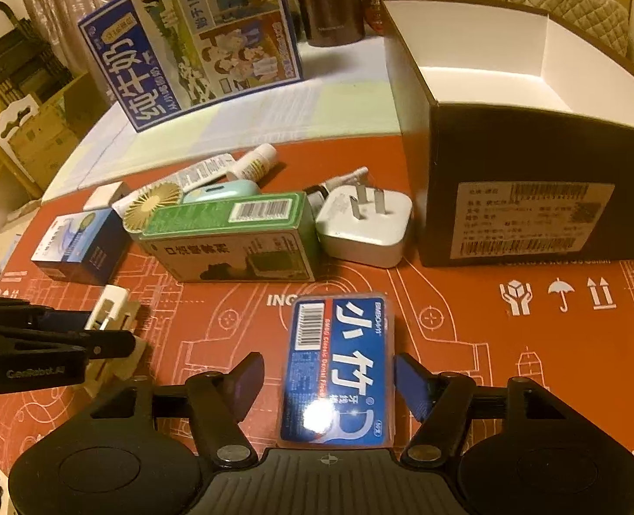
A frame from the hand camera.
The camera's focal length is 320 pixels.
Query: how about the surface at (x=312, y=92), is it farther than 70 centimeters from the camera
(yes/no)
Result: no
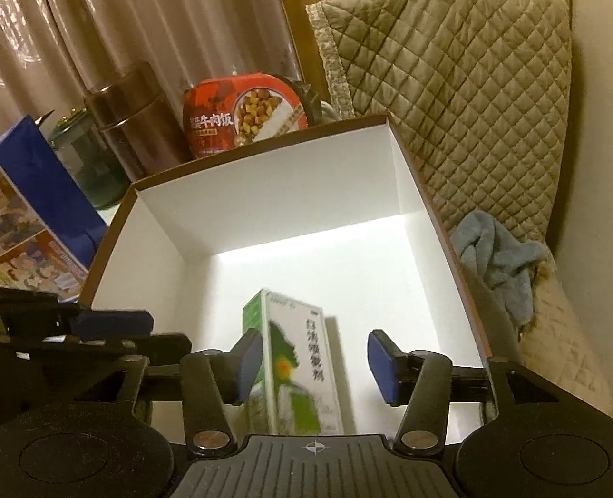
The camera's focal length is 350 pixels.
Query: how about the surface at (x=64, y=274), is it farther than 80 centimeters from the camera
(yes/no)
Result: no
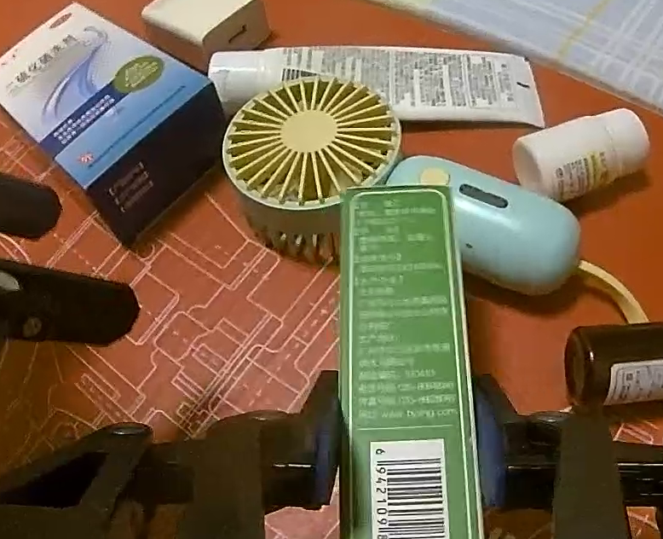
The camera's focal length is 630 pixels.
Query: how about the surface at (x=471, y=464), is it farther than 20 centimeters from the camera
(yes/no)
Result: no
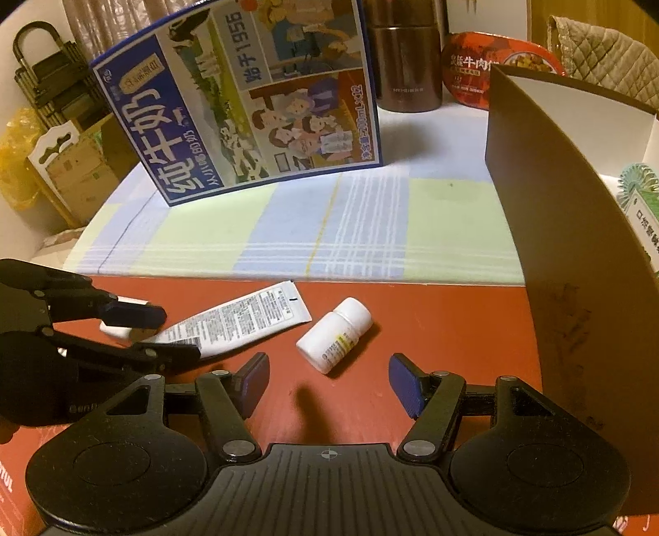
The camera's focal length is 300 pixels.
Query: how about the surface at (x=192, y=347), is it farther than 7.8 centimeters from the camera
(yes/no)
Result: yes
